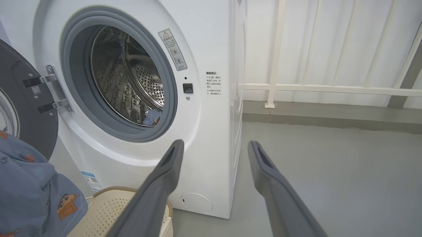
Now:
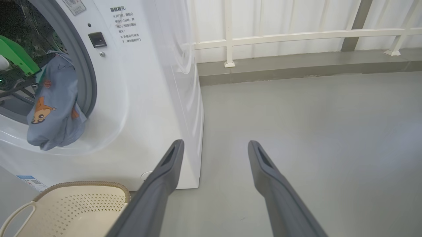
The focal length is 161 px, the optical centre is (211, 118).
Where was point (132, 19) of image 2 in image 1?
[219, 80]
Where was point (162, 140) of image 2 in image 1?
[211, 168]
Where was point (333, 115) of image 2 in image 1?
[376, 174]
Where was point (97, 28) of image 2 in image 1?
[190, 80]
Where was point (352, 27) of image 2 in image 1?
[400, 86]
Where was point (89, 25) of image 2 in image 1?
[185, 78]
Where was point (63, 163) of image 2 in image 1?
[124, 170]
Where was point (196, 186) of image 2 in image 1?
[227, 217]
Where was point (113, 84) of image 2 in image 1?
[187, 118]
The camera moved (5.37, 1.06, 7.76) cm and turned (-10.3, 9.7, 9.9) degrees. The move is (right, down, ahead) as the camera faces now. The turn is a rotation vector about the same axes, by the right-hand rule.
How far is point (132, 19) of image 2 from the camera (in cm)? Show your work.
In image 1: (219, 80)
Lens distortion: small
With the camera's turn undone = (219, 80) rotated by (10.3, -9.7, -9.9) degrees = (182, 49)
Parallax in x = 182 - 132 = 50 px
Pixels from centre = 182 - 211 = -29 px
Depth = (focal length * move right - pixels from centre * move ahead) / parallax = (161 * 5.37 - (-29) * 7.76) / 50 = (864.57 - (-225.04)) / 50 = 1089.61 / 50 = 21.8 cm
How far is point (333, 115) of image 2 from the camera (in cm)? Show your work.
In image 1: (376, 174)
Lens distortion: too large to triangulate
Depth by eye: about 70.6 cm
